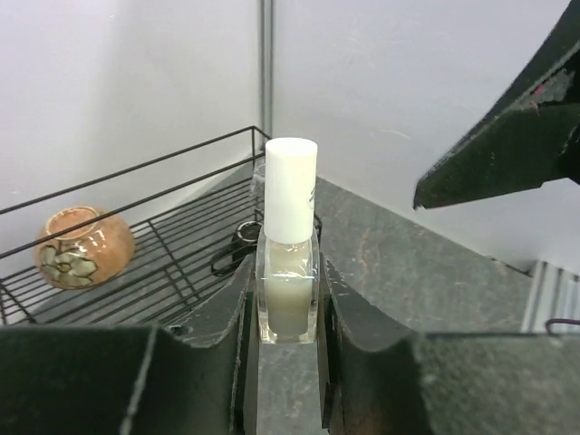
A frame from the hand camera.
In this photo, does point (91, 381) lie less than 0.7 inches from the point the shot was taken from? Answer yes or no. No.
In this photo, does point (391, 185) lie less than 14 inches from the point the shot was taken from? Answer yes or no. No.
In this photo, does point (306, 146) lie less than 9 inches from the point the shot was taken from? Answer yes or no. Yes.
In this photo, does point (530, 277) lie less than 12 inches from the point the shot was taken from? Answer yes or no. No.
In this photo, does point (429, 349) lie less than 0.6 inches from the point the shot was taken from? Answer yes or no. No.
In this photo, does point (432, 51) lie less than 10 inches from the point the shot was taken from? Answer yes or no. No.
